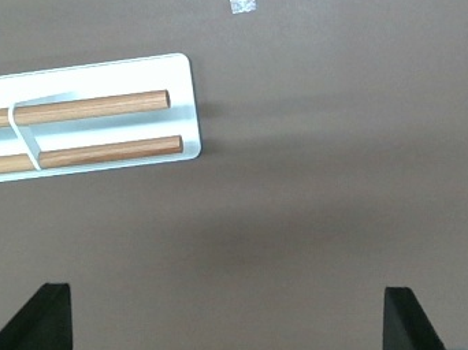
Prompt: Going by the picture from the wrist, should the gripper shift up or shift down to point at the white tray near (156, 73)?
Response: Up

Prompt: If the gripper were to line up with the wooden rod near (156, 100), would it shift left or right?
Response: Left

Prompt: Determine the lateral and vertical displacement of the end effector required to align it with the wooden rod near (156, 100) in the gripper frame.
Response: 7.0 cm to the left, 3.8 cm up

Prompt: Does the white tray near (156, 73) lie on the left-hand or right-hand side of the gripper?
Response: Left

